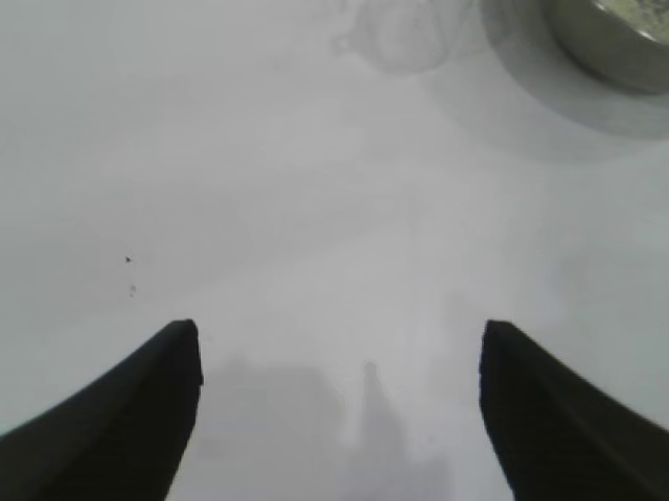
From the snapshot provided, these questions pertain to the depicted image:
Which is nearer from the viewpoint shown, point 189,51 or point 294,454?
point 294,454

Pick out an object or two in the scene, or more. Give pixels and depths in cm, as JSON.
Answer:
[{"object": "bowl", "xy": [617, 43], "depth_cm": 28.8}, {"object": "scoop", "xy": [402, 31], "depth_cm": 37.2}]

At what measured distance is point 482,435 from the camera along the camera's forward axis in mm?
301

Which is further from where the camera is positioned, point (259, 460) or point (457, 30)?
point (457, 30)

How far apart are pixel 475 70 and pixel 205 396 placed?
0.268 m

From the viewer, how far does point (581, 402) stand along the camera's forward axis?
0.086m

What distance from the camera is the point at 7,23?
0.382 metres

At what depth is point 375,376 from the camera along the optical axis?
1.022 ft

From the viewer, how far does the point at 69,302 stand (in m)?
0.328

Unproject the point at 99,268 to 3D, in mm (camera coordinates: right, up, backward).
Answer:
(-148, -20, -333)

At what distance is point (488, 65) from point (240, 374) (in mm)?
255

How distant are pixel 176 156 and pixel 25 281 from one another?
11.8 centimetres

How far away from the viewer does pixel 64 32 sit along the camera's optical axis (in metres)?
0.379

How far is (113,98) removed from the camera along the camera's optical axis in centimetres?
36.4

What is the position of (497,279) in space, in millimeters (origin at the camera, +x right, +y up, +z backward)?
(93, -26, -325)

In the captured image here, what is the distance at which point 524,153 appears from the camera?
0.346 meters

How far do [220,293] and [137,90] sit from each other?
0.153 meters
